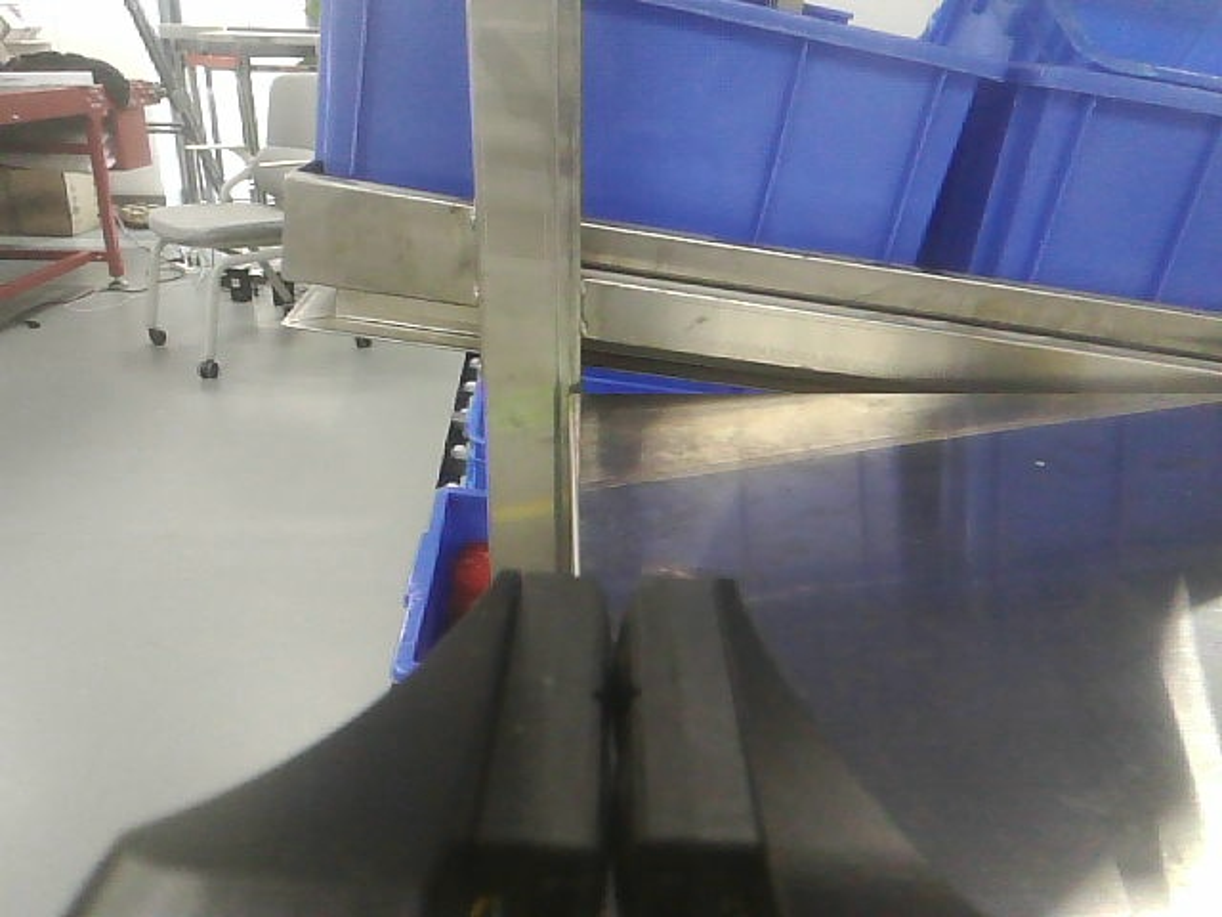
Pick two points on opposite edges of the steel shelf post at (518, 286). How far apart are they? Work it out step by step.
True size ~ 6.4 cm
Endpoints: (480, 286), (581, 286)
Size in the image = 581 - 480 = 101 px
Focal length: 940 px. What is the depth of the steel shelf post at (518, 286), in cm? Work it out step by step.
Depth = focal length * true size / size in the image = 940 * 6.4 / 101 = 59.6 cm
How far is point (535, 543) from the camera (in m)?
0.584
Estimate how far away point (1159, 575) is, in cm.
41.5
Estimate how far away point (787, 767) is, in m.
0.079
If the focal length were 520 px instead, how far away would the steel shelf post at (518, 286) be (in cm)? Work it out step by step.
Depth = focal length * true size / size in the image = 520 * 6.4 / 101 = 33.0 cm
